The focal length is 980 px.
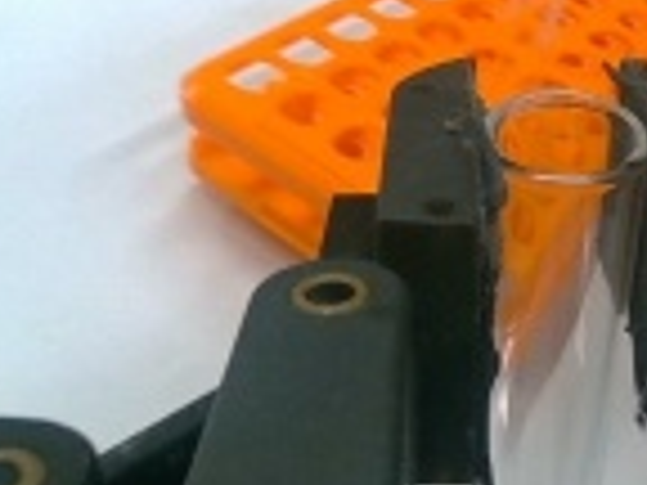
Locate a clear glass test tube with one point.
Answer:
(554, 267)

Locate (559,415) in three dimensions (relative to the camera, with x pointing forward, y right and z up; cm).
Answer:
(9.6, 2.3, -1.7)

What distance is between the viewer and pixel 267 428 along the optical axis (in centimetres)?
6.3

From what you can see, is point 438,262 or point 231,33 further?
point 231,33

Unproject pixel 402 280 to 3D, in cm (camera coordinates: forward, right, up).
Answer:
(8.1, 0.7, -0.3)

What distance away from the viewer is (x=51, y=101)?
0.37 m

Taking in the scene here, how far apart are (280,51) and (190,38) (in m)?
0.10

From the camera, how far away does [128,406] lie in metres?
0.28

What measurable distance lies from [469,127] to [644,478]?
20.3 cm

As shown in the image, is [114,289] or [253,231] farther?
[253,231]

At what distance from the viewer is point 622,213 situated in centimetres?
8.7

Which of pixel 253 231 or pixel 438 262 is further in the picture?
pixel 253 231

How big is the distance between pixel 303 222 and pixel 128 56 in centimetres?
13.3

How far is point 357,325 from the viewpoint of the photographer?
0.236ft

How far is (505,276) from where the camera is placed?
9.0cm

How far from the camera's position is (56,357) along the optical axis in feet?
0.94

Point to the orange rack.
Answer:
[397,69]

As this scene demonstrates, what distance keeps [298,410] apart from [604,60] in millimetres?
290

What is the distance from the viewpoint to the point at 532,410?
0.317ft
